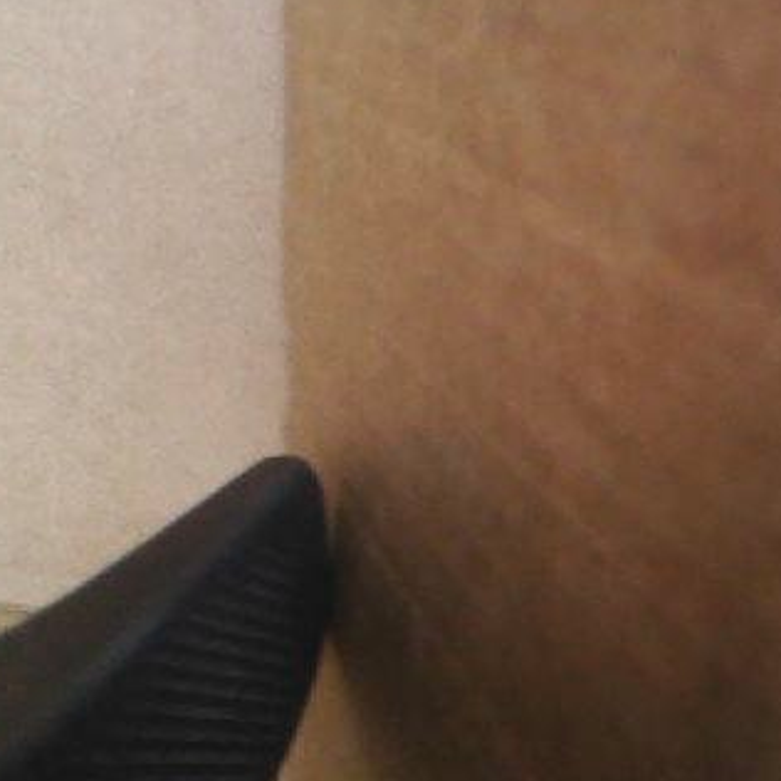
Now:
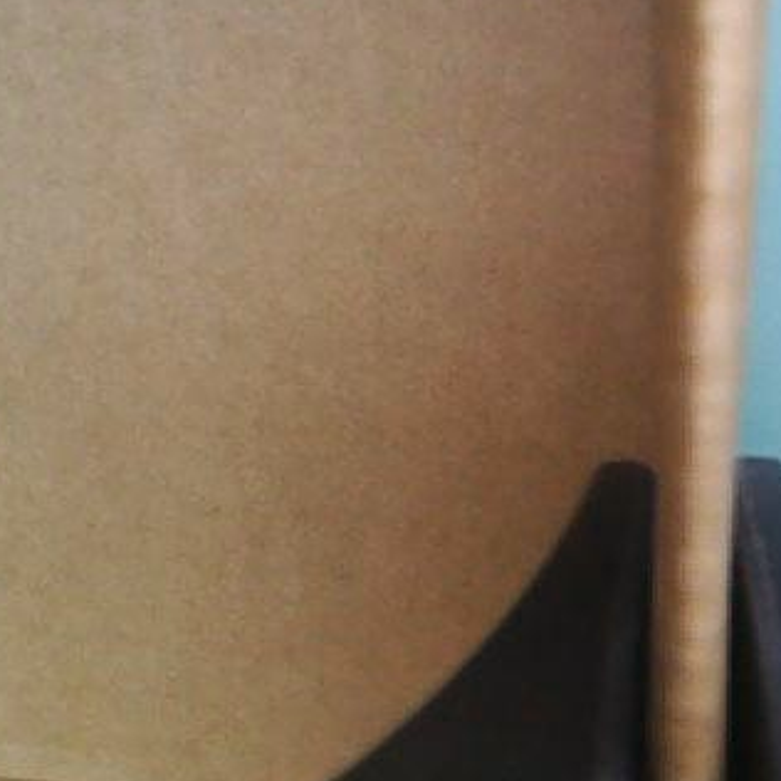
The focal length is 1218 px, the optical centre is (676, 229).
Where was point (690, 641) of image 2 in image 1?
moved
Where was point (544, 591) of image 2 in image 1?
on the gripper
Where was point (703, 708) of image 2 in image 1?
moved
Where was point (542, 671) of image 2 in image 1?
on the gripper
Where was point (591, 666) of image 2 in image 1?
on the gripper
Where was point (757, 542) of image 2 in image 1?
on the gripper
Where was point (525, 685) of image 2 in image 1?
on the gripper
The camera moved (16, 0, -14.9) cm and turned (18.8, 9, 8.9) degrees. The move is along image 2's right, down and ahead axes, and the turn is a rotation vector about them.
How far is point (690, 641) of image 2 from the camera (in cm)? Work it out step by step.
Same point in image 1: it moved, so can't triangulate
Depth ≈ 9.1 cm
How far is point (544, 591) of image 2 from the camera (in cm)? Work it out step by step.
Same point in image 1: it moves with the camera, so can't triangulate
Depth ≈ 9.2 cm
